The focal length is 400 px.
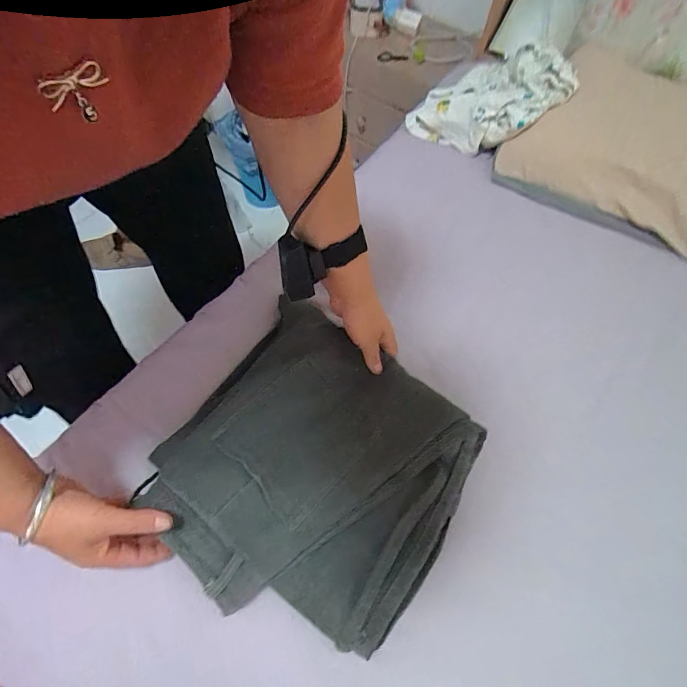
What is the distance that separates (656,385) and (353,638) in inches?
29.25

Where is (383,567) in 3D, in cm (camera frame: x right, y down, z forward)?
(4.1, 23.2, 41.5)

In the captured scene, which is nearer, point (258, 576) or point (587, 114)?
point (258, 576)

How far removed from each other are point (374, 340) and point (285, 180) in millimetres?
212

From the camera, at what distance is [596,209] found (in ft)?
2.552

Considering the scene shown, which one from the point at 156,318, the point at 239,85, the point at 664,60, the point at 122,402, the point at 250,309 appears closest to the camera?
the point at 239,85

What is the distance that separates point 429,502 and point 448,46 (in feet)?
4.110

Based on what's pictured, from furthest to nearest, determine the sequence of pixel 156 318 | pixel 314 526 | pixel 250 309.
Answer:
1. pixel 156 318
2. pixel 250 309
3. pixel 314 526

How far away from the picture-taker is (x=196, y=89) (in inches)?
10.55

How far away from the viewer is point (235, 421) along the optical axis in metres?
0.485

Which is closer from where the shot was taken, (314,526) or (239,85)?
(239,85)

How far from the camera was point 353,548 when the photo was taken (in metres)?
0.426

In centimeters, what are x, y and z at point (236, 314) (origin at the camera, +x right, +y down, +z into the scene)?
(-16.3, -4.4, 61.0)

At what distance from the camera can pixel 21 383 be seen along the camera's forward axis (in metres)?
0.343

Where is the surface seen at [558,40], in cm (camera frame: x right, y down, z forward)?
(46.8, -66.0, 87.2)

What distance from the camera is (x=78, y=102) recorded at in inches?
7.70

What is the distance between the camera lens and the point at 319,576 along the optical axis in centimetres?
41.6

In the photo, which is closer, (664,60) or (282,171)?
(282,171)

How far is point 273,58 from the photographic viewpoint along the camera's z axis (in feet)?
1.026

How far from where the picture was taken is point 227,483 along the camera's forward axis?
0.445 m

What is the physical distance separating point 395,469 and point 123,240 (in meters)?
1.119

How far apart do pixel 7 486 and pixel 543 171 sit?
980 millimetres

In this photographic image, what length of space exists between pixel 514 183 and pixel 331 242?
57.7 centimetres
